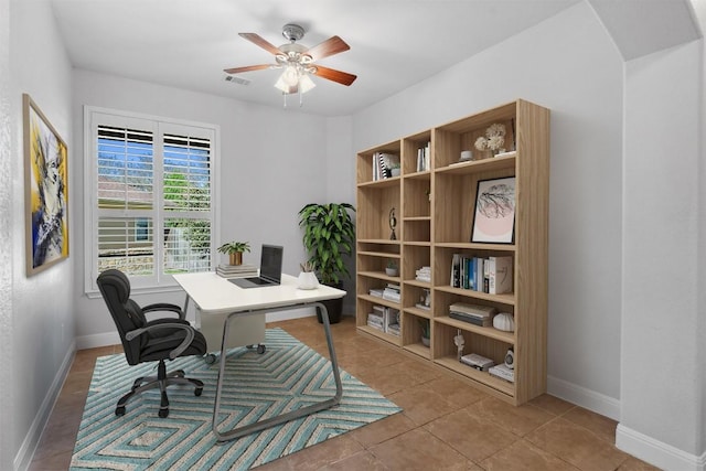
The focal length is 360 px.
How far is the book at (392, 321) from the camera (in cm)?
402.3
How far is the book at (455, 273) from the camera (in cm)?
321.1
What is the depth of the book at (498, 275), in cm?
285.4
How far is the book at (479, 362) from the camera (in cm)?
305.1
